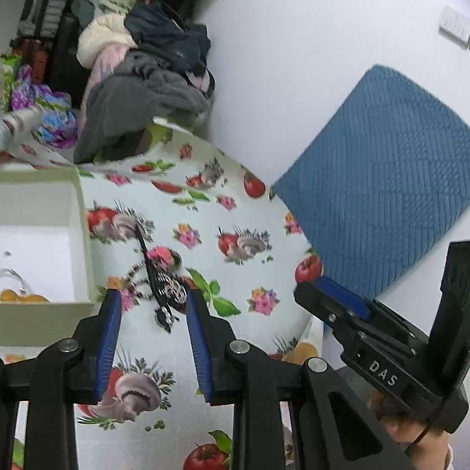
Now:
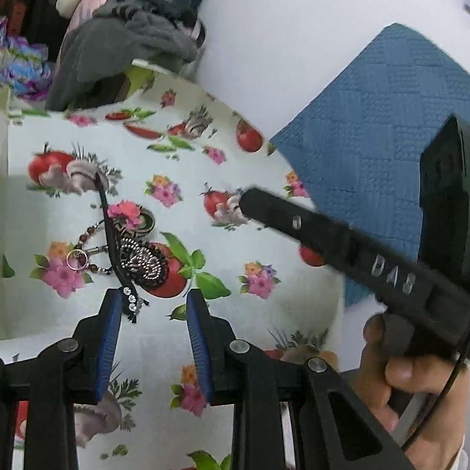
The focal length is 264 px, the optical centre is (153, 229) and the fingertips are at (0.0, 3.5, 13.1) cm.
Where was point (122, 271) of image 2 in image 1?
[160, 297]
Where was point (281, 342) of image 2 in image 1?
[282, 348]
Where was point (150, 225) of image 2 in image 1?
[178, 263]
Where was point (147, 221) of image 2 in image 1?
[176, 260]
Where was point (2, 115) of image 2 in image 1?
[73, 184]
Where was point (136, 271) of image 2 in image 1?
[169, 296]
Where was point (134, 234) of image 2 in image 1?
[167, 271]
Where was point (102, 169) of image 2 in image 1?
[139, 222]
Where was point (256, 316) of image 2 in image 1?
[261, 329]
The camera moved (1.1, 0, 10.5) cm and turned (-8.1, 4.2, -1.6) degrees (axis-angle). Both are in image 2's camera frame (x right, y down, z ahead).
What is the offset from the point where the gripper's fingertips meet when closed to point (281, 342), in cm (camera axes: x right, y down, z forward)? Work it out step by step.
In image 1: (282, 348)
Lens distortion: too large to triangulate
Depth ≈ 26.8 cm
Right of the camera ≈ 15.4 cm
Down from the camera ≈ 13.5 cm
Offset = (right, down, depth) - fingertips = (15.4, 13.5, 26.8) - (0.0, 3.5, 13.1) = (15.4, 10.0, 13.7) cm
Would the fingertips close on that exact spot? no
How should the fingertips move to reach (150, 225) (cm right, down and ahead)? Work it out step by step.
In image 1: (178, 263)
Lens distortion: small
With the camera's turn undone = (178, 263) rotated by (8.1, -4.2, 1.6) degrees = (158, 226)
Shift in x = 158 - 150 = 8 px, too small to triangulate
Depth ≈ 28.2 cm
Right of the camera = (x - centre x) · depth / focal length = (150 - 153) · 28.2 / 264 = -0.3 cm
Down from the camera = (y - centre y) · depth / focal length = (225 - 229) · 28.2 / 264 = -0.4 cm
Offset = (right, down, depth) - fingertips = (-0.3, -0.4, 28.2) - (0.0, 3.5, 13.1) = (-0.3, -3.9, 15.1) cm
Would the fingertips close on that exact spot? no
